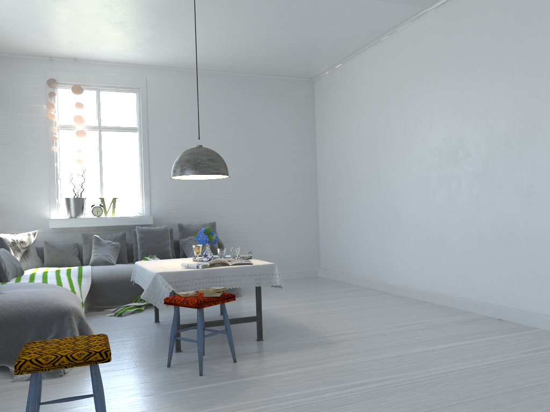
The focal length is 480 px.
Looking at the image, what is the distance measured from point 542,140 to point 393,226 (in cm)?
252

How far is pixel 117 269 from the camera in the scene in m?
6.43

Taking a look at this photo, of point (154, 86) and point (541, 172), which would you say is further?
point (154, 86)

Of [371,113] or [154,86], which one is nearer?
[371,113]

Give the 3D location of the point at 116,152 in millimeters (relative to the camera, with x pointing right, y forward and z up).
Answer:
(-2544, 7659, 1007)

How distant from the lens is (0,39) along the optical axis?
21.2 ft

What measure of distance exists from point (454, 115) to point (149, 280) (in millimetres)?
3894

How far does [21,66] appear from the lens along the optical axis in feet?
23.3

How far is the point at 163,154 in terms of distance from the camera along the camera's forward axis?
786 cm

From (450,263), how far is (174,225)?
4.40 metres

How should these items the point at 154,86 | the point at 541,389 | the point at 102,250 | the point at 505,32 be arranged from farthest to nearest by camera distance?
1. the point at 154,86
2. the point at 102,250
3. the point at 505,32
4. the point at 541,389

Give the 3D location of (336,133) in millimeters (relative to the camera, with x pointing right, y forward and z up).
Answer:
(1054, 8159, 1395)

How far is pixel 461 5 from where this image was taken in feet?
17.8

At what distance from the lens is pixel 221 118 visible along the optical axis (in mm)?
8242

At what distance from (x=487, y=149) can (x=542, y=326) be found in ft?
6.17

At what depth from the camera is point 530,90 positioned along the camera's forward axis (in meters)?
4.62

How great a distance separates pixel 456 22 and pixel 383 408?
4528mm

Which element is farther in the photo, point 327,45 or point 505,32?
point 327,45

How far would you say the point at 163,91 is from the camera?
7.88 meters

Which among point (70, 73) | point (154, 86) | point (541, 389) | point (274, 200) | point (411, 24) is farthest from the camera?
point (274, 200)

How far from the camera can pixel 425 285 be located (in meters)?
6.15

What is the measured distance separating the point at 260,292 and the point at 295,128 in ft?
16.1

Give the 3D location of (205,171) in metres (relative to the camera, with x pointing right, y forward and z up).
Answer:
(-0.67, 4.61, 0.42)
